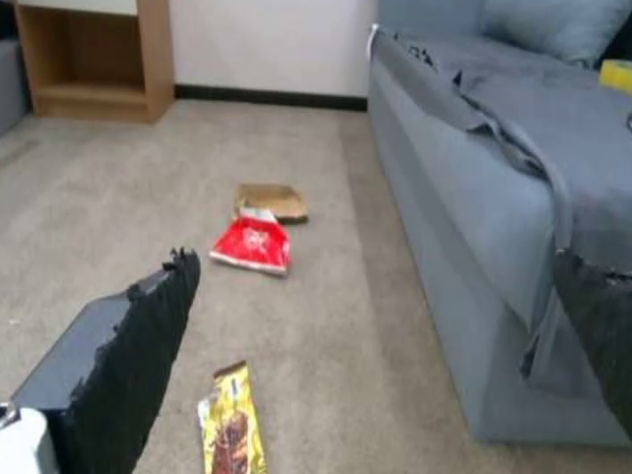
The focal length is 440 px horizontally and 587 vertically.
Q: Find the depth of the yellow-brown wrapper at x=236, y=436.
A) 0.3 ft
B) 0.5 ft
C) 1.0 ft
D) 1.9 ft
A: D)
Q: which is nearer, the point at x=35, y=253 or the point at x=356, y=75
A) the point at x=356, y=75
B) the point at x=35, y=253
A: B)
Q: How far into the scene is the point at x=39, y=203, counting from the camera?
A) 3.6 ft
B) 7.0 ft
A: A)
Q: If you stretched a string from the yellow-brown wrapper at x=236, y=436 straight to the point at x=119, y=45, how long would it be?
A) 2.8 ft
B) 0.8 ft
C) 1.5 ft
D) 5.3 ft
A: D)
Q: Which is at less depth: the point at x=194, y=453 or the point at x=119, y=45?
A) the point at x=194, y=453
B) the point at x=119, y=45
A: A)
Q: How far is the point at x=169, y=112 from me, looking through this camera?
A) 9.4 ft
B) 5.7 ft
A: B)
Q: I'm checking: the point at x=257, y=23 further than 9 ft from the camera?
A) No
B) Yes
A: A)
